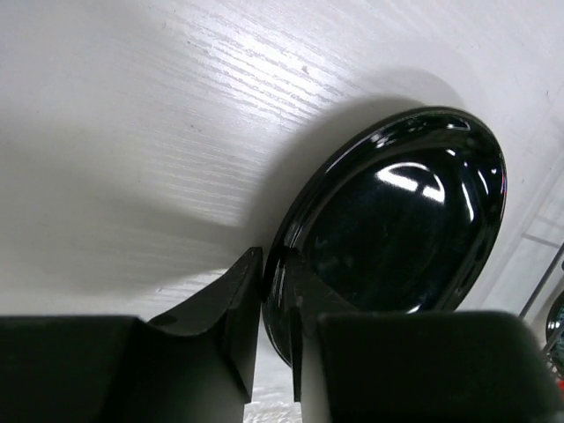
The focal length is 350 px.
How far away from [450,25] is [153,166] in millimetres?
137

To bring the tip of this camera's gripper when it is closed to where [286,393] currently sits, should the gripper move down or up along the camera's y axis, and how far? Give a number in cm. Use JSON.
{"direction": "down", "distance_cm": 8.8}

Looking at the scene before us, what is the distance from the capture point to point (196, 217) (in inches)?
5.06

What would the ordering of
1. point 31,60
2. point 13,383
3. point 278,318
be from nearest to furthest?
point 13,383 → point 31,60 → point 278,318

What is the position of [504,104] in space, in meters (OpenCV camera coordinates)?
(0.121, -0.061, 0.187)

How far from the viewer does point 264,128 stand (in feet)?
0.416

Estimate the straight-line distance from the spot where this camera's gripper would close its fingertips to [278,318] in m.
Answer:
0.030

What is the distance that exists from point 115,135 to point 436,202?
0.510ft

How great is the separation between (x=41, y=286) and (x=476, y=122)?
0.633 ft

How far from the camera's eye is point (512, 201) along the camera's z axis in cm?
23.4

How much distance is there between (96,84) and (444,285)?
0.686 feet

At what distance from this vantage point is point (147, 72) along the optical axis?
102mm

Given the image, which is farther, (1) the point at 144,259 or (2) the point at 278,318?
(2) the point at 278,318

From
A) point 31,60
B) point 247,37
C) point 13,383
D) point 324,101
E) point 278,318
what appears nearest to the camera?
point 13,383

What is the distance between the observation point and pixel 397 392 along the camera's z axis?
29mm

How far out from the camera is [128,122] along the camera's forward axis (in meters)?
0.105

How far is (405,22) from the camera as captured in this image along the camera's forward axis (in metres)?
0.137

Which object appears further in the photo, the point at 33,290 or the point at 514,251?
the point at 514,251

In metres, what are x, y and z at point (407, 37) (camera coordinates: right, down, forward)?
(0.050, -0.073, 0.140)

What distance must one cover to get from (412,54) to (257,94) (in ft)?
0.239

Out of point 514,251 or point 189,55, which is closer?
point 189,55

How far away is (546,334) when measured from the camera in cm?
35.6

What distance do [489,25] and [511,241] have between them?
0.166 m

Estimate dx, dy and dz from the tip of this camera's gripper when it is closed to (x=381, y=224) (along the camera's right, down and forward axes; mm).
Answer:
(53, -12, 21)

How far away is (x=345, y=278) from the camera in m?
0.174

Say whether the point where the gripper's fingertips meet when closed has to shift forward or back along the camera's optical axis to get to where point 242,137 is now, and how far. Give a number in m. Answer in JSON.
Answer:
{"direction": "back", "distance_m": 0.025}

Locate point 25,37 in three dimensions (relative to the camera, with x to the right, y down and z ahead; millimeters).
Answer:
(-66, -45, 87)
